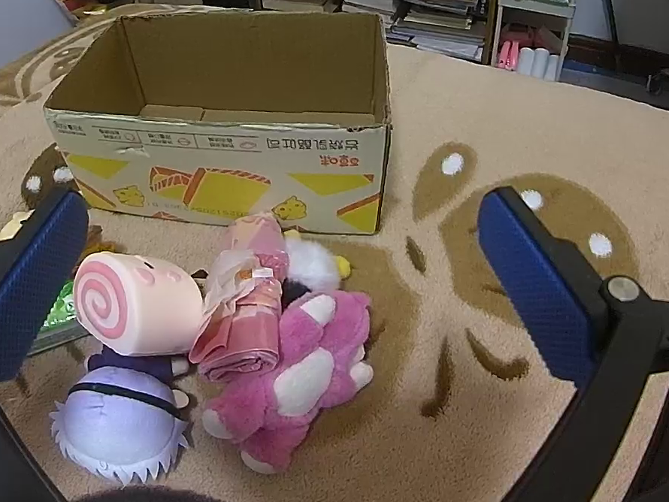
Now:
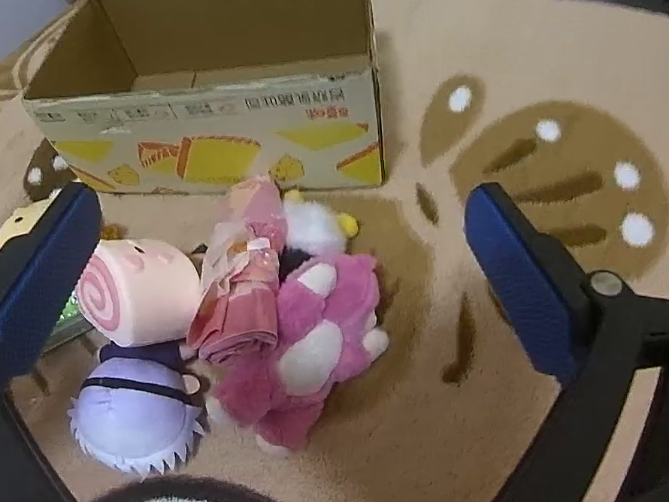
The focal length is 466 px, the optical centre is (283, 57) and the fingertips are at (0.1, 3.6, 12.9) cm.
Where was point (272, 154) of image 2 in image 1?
[280, 193]
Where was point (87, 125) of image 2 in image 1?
[106, 143]
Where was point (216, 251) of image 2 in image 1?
[224, 275]
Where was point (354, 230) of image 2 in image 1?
[347, 272]
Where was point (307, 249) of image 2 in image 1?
[306, 283]
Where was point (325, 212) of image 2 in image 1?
[324, 252]
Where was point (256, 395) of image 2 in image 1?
[253, 411]
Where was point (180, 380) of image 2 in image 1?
[170, 394]
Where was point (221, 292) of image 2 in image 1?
[227, 312]
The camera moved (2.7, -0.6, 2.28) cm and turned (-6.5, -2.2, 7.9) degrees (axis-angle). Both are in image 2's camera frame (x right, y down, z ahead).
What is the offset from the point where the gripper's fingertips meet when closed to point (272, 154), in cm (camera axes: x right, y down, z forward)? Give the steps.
Match in image 1: (280, 193)
Lens distortion: small
Without the rotation = (280, 193) rotated by (6.5, 2.2, -7.9) degrees = (312, 135)
Disparity in x = 312 − 272 = 40 px
Pixels from centre = 312 − 283 = 29 px
Depth = (focal length × move right − pixels from centre × move ahead) / disparity = (466 × 2.7 − 29 × 2.28) / 40 = (1258.2 − 66.12) / 40 = 1192.08 / 40 = 29.8 cm
Right of the camera = (x − centre x) × depth / focal length = (272 − 283) × 29.8 / 466 = -0.7 cm
Down from the camera = (y − centre y) × depth / focal length = (154 − 57) × 29.8 / 466 = 6.2 cm
Offset = (right, down, depth) − fingertips = (-0.7, 6.2, 29.8) − (0.1, 3.6, 12.9) = (-0.8, 2.6, 16.9) cm
Between the fingers? no
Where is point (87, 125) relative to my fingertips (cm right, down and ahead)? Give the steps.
Match in image 1: (106, 143)
Lens distortion: too large to triangulate
Estimated depth ≈ 29.3 cm
Right of the camera ≈ -13.3 cm
Down from the camera ≈ 4.7 cm
Offset = (right, down, depth) − fingertips = (-13.3, 4.7, 29.3) − (0.1, 3.6, 12.9) = (-13.4, 1.1, 16.4) cm
Between the fingers? no
